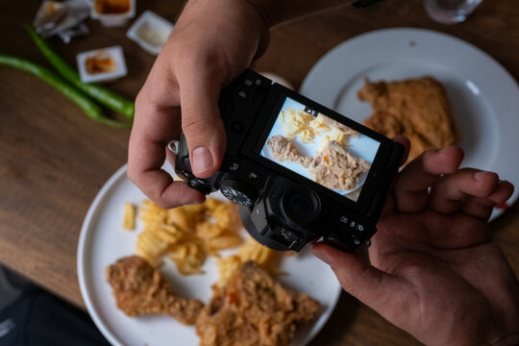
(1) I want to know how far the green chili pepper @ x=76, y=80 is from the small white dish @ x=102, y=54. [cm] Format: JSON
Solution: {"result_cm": 3.2}
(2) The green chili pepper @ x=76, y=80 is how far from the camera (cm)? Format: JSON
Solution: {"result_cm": 60.2}
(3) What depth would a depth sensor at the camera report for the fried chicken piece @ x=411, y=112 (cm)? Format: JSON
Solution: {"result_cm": 57.5}
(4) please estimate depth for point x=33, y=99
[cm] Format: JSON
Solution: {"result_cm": 60.5}
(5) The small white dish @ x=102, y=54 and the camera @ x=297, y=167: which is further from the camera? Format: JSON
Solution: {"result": "small white dish"}
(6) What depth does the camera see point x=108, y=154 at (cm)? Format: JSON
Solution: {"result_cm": 58.7}
